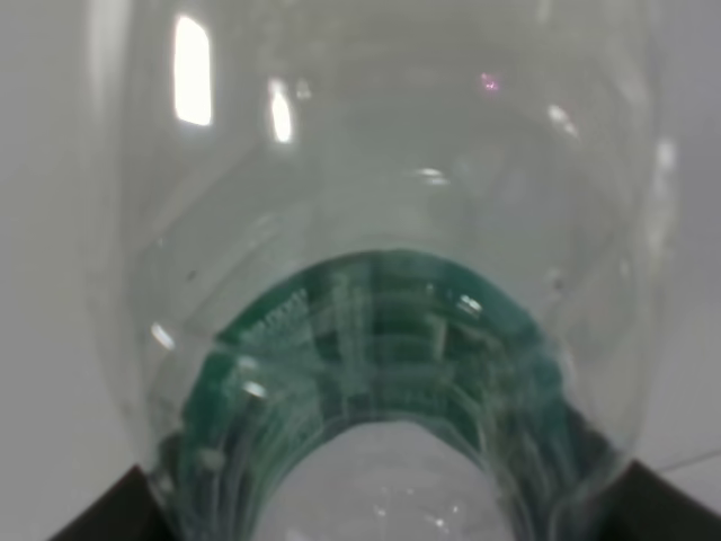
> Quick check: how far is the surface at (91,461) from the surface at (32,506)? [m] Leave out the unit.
0.031
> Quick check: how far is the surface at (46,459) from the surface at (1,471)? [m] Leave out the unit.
0.019
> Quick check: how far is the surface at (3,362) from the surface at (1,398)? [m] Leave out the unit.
0.016
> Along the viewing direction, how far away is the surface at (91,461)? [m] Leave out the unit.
0.309
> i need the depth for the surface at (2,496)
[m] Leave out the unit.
0.302
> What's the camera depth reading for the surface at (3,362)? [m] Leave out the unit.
0.298
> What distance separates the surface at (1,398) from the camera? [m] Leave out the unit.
0.299
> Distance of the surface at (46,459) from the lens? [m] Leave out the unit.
0.306
